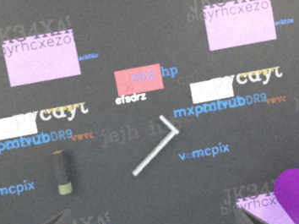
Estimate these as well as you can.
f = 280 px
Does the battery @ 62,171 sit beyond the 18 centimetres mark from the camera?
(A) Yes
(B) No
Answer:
A
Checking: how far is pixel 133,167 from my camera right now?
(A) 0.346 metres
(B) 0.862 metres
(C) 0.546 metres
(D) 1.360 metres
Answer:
A
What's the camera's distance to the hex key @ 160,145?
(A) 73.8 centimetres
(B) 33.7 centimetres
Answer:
B
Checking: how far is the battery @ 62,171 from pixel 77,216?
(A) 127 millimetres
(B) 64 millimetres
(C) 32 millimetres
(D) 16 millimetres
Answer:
B
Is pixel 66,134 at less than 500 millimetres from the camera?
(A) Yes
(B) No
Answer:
A
